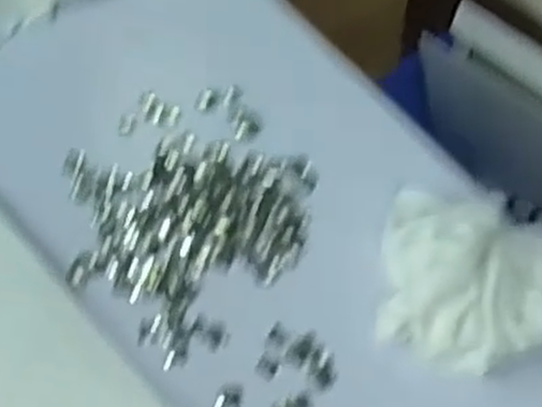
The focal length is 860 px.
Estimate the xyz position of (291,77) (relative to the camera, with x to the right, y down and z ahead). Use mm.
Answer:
(9, -61, 418)

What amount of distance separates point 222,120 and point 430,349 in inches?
5.46

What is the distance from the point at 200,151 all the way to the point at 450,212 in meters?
0.109

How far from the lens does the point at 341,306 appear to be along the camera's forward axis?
34.3 centimetres

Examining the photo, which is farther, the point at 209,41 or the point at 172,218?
the point at 209,41

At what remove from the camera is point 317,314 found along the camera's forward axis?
0.342 meters

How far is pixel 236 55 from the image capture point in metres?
0.428

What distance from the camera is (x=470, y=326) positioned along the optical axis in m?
0.329

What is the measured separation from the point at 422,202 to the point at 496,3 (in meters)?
0.642

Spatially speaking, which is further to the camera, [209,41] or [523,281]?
[209,41]

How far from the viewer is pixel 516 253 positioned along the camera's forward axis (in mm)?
349

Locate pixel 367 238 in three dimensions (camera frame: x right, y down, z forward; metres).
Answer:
(0.038, 0.014, 0.360)

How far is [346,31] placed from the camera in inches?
29.93

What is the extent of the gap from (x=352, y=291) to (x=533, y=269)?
68mm

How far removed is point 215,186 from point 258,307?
0.060m

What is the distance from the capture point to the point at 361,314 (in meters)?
0.342

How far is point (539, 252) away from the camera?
13.83 inches

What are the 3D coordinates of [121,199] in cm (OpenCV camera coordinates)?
(-6.5, -0.2, 36.8)

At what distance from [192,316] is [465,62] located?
1.842ft

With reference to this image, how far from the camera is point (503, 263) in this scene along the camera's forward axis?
1.122ft
